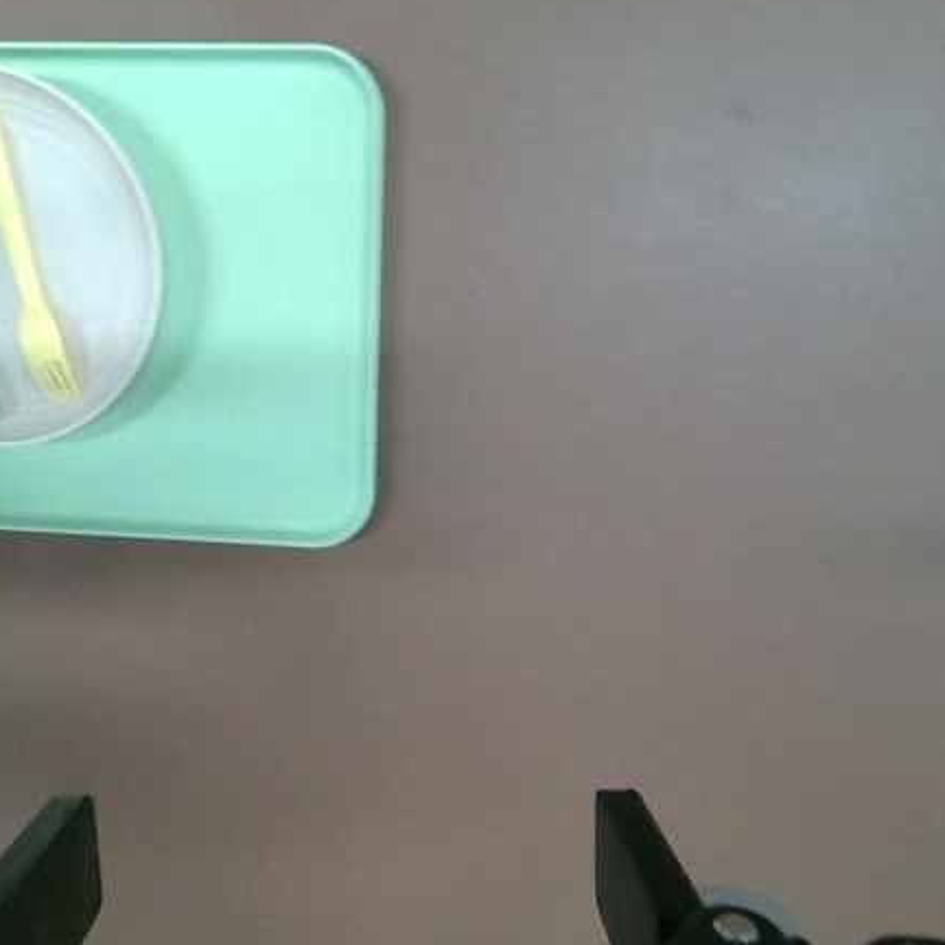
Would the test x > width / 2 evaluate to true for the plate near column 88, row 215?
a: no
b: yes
a

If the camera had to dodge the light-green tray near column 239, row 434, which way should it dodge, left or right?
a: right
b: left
a

